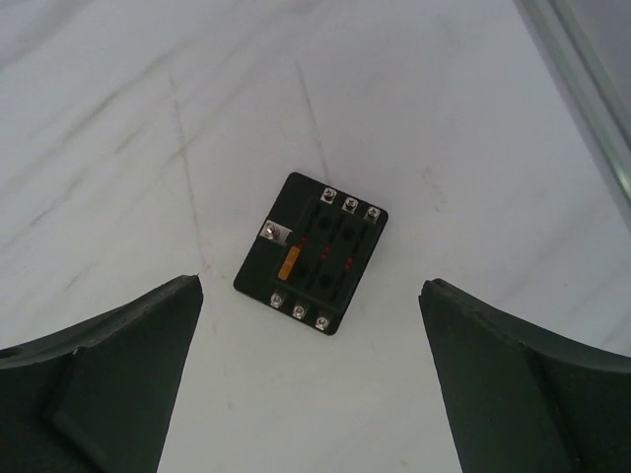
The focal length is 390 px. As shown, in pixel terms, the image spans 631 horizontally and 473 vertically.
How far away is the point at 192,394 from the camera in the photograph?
233mm

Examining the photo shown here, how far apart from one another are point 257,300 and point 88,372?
163 mm

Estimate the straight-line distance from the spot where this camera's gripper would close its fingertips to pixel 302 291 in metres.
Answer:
0.075

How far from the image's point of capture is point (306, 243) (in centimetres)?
22.8

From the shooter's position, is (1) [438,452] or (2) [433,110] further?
(2) [433,110]

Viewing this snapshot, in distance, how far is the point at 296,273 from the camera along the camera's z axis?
22.5 centimetres

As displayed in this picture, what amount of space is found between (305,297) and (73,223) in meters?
0.167

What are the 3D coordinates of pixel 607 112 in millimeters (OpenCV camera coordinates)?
(193, -84, 255)

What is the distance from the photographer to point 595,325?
0.228 meters

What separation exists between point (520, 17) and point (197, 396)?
0.337 meters

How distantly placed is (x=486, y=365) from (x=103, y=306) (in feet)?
0.772

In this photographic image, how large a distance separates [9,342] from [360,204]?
0.789 feet

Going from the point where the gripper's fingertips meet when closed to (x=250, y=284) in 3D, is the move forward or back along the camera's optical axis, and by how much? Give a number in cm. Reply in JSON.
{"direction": "forward", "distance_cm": 9.2}

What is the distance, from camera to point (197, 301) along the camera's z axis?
147 mm

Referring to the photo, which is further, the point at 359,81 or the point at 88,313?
the point at 359,81

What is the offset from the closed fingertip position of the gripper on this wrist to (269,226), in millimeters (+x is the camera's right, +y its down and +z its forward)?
(-25, -26, 93)

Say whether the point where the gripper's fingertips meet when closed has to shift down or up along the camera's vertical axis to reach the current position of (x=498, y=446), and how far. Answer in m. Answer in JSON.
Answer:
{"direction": "down", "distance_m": 0.030}

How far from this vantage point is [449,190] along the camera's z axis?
0.821 ft

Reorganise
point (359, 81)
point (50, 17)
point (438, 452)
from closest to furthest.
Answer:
point (438, 452), point (359, 81), point (50, 17)

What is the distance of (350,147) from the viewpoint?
0.260 meters

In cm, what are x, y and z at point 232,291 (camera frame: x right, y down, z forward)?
(-5.4, 3.3, 24.4)

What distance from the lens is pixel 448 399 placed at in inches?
4.82

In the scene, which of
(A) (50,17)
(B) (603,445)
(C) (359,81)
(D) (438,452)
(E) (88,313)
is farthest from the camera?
(A) (50,17)

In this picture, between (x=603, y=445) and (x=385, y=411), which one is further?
(x=385, y=411)

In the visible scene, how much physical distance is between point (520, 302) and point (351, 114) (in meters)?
0.161

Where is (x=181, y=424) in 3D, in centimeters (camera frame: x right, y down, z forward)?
(-8.2, 11.1, 23.0)

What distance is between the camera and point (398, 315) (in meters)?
0.236
